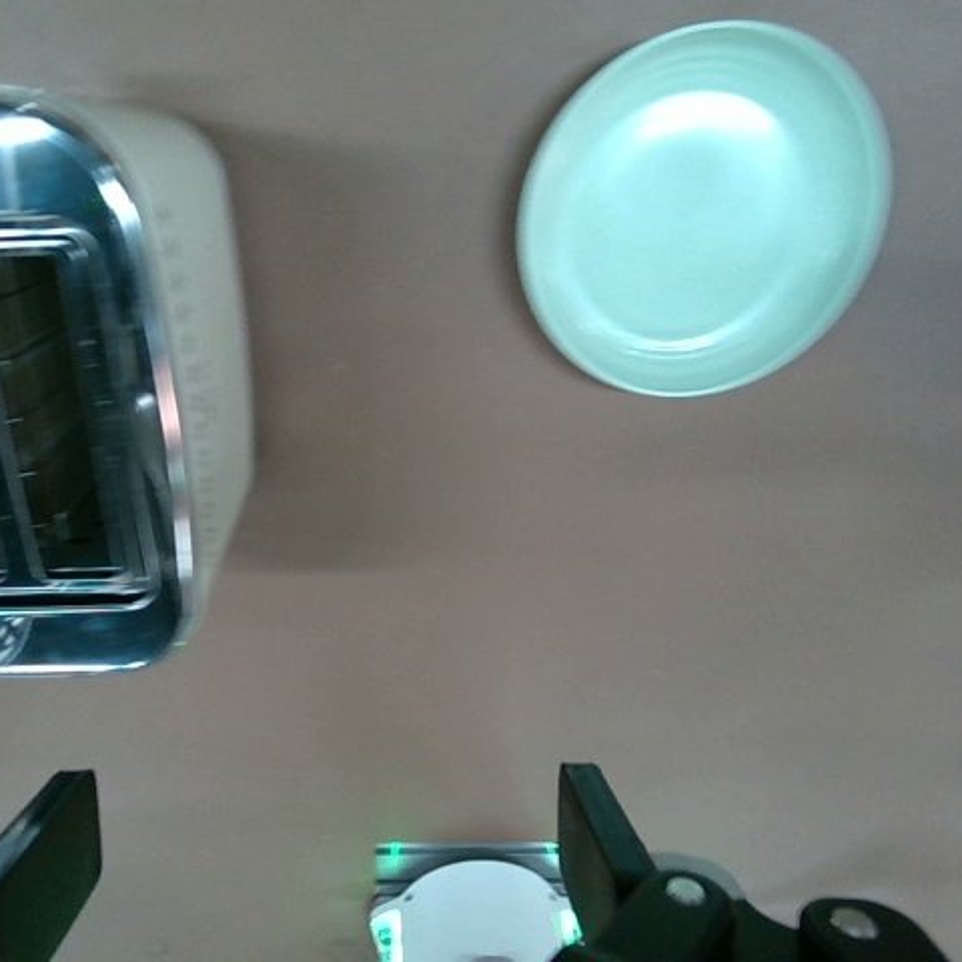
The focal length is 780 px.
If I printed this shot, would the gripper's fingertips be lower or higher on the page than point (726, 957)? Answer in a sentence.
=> The gripper's fingertips are higher in the shot.
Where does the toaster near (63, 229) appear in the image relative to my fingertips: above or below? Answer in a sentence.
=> In the image, the toaster near (63, 229) is above the fingertips.
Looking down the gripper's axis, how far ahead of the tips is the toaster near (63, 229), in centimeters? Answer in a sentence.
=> The forward distance from the fingertips along the gripper's pointing direction to the toaster near (63, 229) is 12.6cm.
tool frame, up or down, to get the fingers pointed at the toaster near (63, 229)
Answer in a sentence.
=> For pointing at the toaster near (63, 229), the required vertical shift in the gripper's own frame is up.
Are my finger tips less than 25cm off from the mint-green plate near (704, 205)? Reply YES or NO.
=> NO
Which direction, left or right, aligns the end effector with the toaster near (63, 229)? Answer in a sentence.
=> Compared with the jaws, the toaster near (63, 229) is off to the left.
